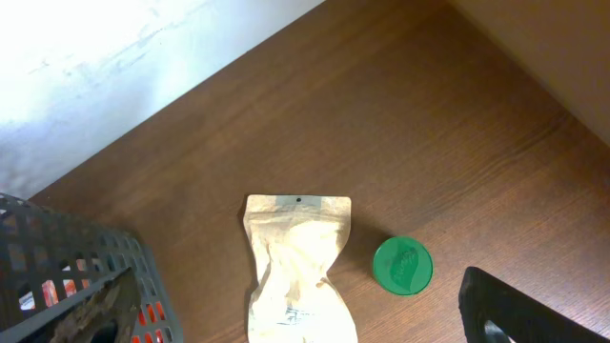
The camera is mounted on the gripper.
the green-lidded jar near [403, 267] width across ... 65 mm
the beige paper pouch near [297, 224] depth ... 431 mm
